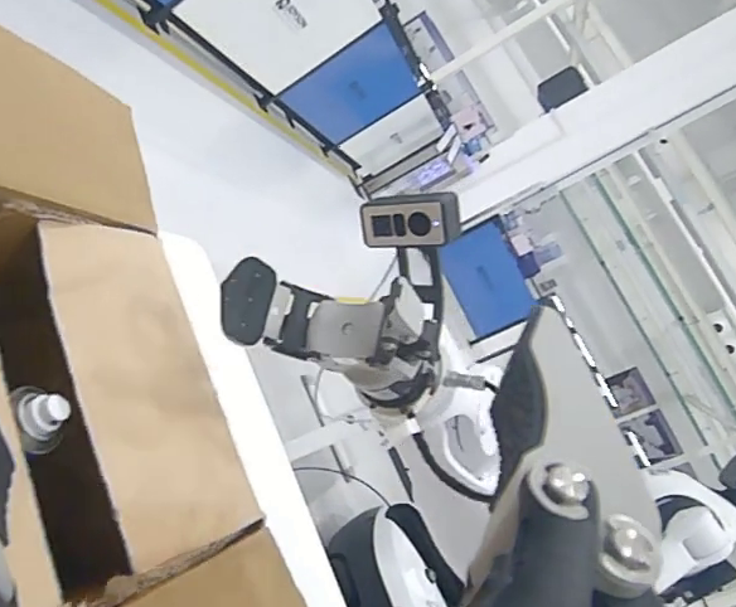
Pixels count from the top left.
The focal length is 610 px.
**Has the point at column 619, row 214 got more than 5 m of space between it and the camera? Write 1 for yes and 0 for no.**
1

**Need depth of the point at column 696, row 499 from the camera. No need to be exact.**
~1.9 m

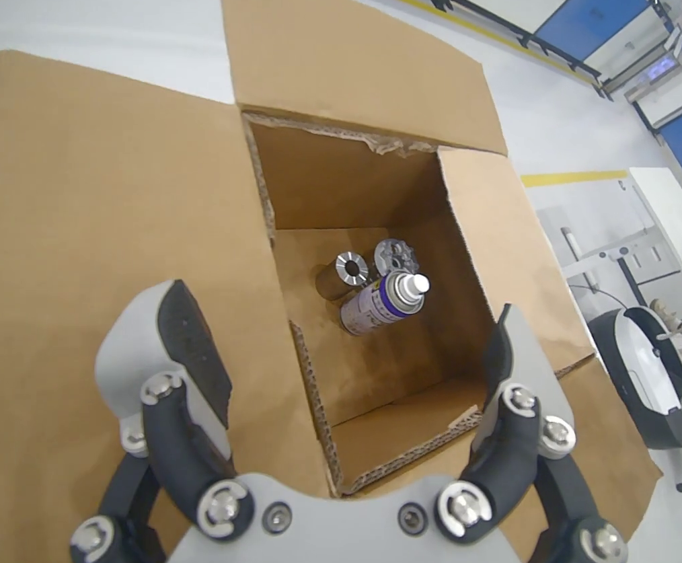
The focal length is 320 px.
**Has the point at column 364, row 353 got more than 0.8 m of space between it and the camera? Write 1 for yes and 0 for no.**
0

**Need depth of the point at column 607, row 136 from the camera. No need to be exact.**
~3.8 m

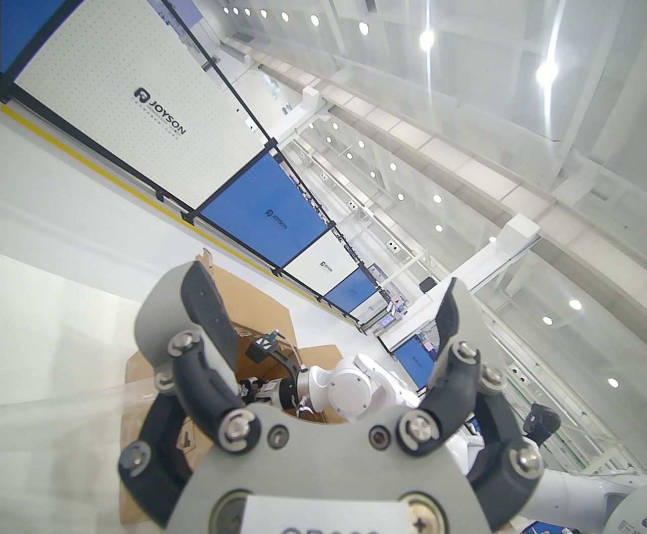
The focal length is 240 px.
**Has the point at column 415, row 317 got more than 10 m of space between it and the camera? Write 1 for yes and 0 for no.**
0

**Need depth of the point at column 441, row 87 from the camera. No need to be exact.**
~7.7 m

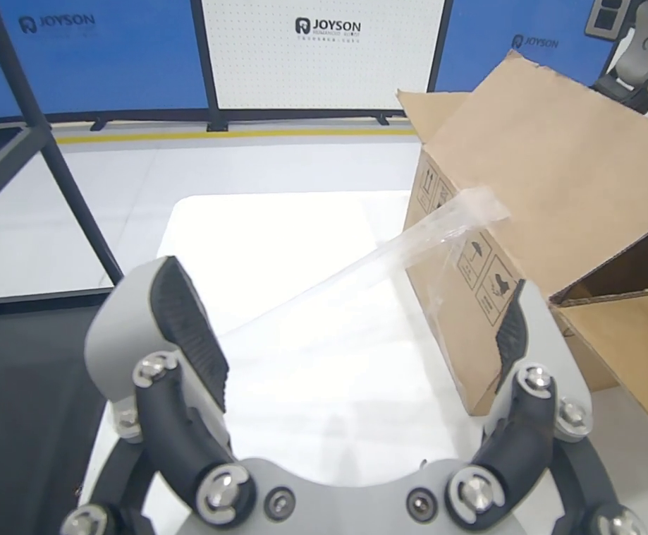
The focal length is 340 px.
**Has the point at column 26, row 28 got more than 4 m of space between it and the camera? Write 1 for yes and 0 for no.**
0

**Need depth of the point at column 433, row 89 from the camera. No need to be exact.**
~2.4 m

